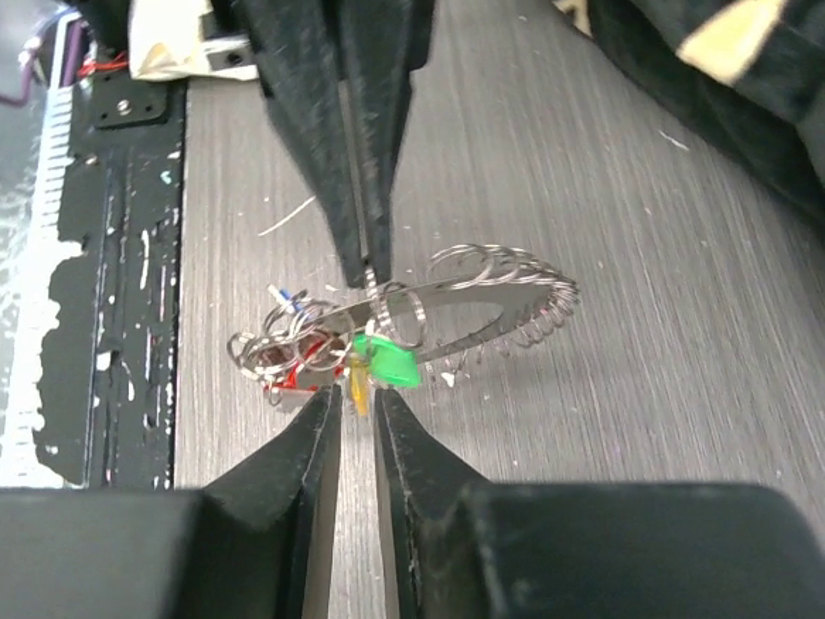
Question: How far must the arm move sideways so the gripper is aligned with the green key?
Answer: right 10 millimetres

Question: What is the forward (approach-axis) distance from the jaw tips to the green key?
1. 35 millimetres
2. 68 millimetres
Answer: 1.

